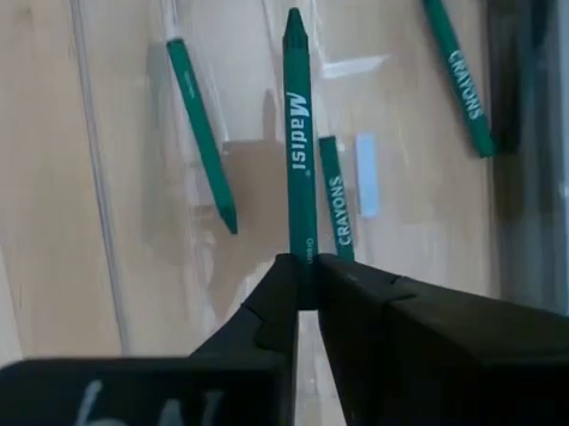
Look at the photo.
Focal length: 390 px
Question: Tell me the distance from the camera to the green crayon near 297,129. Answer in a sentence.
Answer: The distance from the camera to the green crayon near 297,129 is 9.8 cm.

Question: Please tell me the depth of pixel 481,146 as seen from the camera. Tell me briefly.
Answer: By my estimate, pixel 481,146 is 19.5 cm from the camera.

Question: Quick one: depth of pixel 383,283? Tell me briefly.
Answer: The photo places pixel 383,283 at a depth of 7.6 cm.

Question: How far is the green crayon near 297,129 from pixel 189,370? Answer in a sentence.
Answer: Going straight from the green crayon near 297,129 to pixel 189,370 covers 7.4 cm.

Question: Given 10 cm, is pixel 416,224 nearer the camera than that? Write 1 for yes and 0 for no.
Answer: 0

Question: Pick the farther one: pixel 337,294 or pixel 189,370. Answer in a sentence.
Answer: Seen from the camera, of pixel 337,294 and pixel 189,370 the further one is pixel 337,294.

